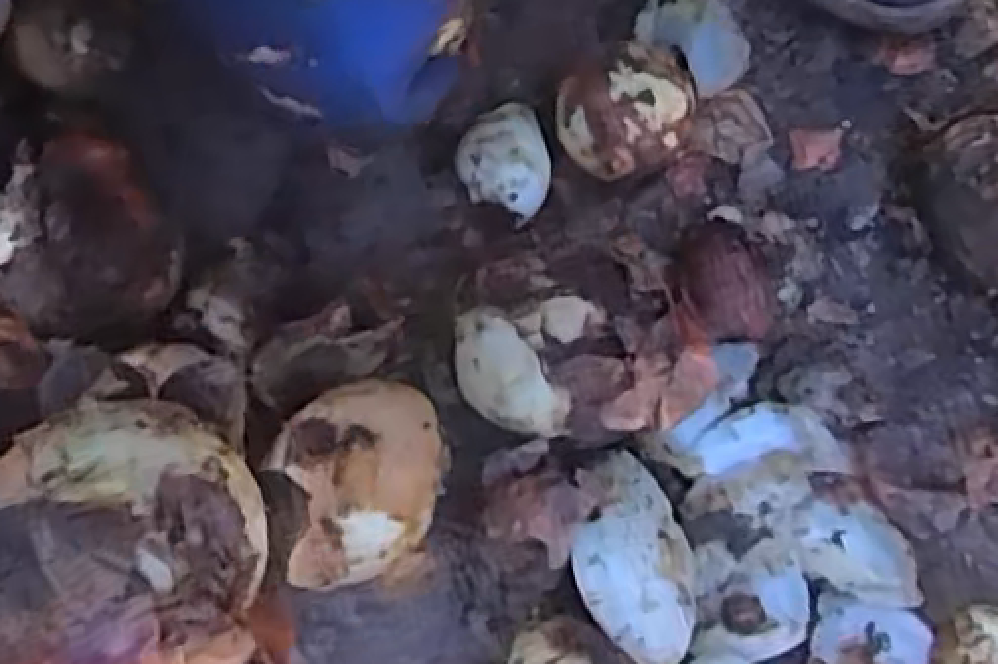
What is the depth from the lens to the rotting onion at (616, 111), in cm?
45.7
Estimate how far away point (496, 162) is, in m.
0.45
